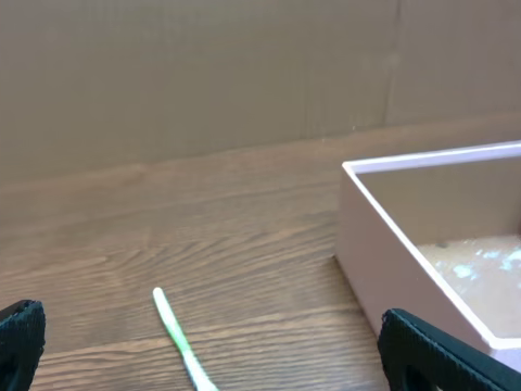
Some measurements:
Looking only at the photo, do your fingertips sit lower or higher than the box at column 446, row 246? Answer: Lower
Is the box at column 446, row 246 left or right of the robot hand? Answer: Right
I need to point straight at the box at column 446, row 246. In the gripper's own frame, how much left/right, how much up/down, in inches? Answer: Right: 9.3 in, down: 4.9 in
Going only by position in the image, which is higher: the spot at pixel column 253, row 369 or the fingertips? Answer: The fingertips
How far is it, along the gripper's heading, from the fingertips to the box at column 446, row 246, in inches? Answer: 8.7 in
